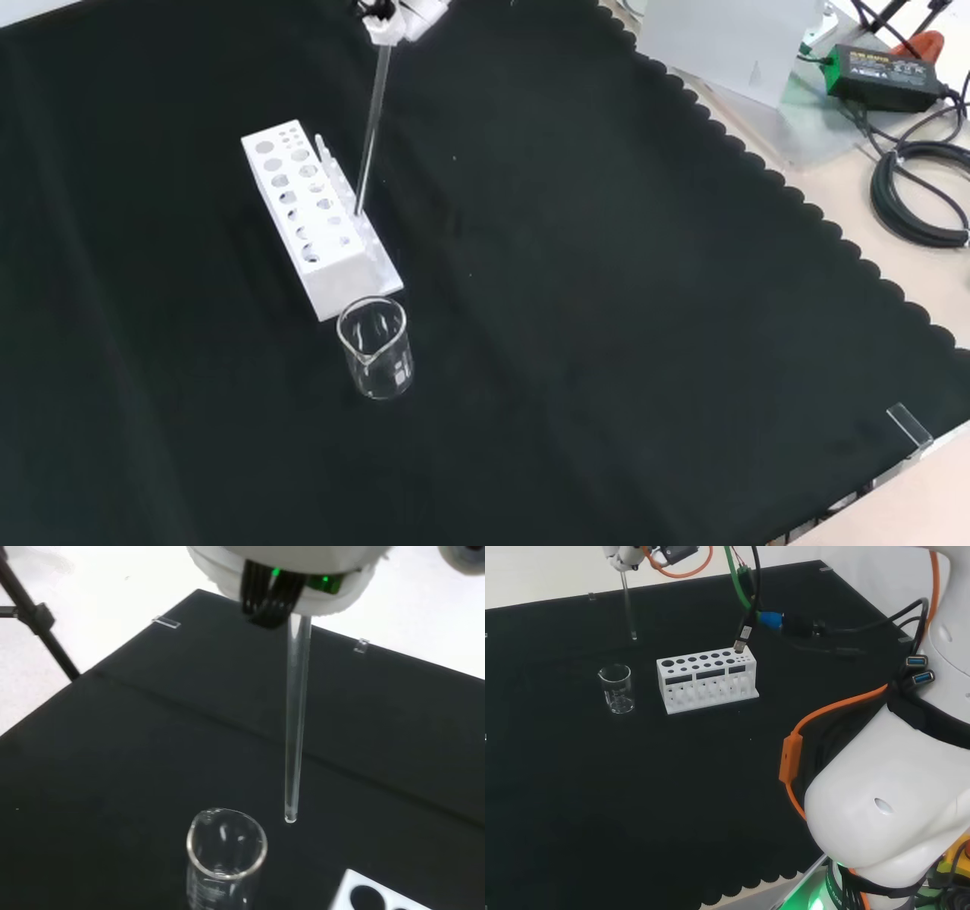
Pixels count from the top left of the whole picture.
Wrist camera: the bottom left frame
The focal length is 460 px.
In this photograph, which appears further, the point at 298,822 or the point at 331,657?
the point at 331,657

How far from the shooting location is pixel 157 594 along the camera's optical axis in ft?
7.641

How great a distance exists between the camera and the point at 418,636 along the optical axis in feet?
2.968

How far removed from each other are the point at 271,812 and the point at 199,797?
8.7cm

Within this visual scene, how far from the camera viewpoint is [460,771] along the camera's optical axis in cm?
63.4

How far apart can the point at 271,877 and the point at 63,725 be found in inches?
13.18

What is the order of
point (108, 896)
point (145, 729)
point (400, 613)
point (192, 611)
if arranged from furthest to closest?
point (400, 613) > point (192, 611) > point (145, 729) > point (108, 896)

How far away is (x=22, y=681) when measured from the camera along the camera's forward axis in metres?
1.642

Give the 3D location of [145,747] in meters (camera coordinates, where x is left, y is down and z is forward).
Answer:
(0.128, 0.024, 0.600)

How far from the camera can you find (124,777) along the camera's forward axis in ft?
1.833

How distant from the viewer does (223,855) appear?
0.453m

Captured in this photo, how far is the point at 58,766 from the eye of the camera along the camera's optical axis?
1.837 feet

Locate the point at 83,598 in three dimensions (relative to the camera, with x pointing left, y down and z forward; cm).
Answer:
(76.7, -61.7, 221.4)

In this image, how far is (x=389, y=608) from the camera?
97.9 cm

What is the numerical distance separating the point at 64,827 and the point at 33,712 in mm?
198

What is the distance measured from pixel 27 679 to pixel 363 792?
4.693 feet

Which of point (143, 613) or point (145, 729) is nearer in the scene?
point (145, 729)

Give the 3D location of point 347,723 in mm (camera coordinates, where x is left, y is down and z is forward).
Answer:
(-152, -7, 681)

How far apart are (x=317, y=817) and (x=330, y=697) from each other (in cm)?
23.8

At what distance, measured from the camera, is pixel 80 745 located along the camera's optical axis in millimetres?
590

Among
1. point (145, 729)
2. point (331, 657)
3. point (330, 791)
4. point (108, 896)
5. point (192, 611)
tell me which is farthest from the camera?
point (192, 611)

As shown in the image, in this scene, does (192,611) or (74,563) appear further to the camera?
(74,563)

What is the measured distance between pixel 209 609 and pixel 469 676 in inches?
19.06
